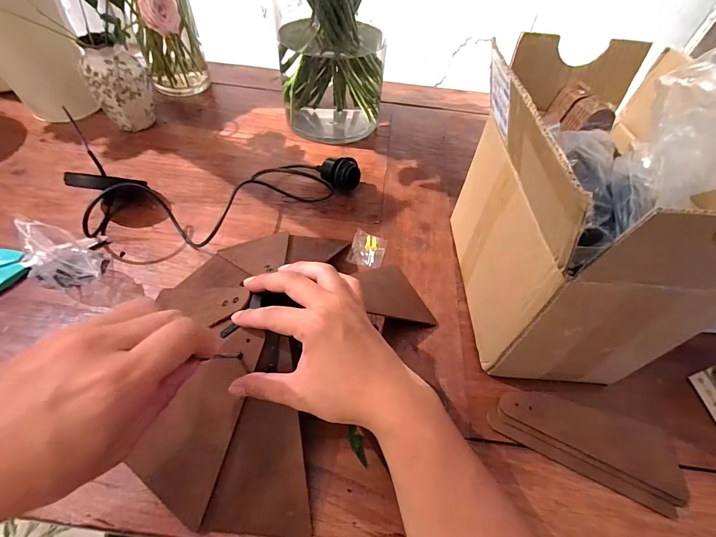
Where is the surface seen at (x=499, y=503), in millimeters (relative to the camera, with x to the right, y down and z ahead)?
(102, 168, 244)

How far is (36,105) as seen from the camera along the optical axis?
0.63 metres

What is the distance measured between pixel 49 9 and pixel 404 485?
33.16 inches

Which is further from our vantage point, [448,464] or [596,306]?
[596,306]

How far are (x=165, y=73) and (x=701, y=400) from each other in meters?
1.02

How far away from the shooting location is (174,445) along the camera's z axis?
296mm

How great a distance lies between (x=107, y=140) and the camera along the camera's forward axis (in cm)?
61.5

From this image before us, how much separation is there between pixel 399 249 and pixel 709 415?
0.40m

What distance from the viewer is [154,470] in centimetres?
29.6

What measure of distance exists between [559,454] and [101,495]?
42.5 cm

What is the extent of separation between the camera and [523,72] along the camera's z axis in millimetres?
366

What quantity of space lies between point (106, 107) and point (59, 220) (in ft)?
0.75

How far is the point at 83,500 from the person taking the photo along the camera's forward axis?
11.46 inches

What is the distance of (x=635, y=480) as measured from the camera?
0.33m

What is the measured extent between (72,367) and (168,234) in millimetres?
359

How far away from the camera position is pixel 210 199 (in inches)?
21.47

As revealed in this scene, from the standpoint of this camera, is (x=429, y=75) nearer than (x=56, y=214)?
No

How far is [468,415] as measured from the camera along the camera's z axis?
14.06 inches

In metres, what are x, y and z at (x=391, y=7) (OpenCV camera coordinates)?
(0.126, -0.985, 1.284)

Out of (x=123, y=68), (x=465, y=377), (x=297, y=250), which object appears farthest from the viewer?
(x=123, y=68)

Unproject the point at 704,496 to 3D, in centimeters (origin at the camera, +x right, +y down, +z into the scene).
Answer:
(32.7, 21.5, 32.1)

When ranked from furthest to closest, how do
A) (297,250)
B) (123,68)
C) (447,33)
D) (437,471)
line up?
(447,33)
(123,68)
(297,250)
(437,471)

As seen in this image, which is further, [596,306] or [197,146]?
[197,146]
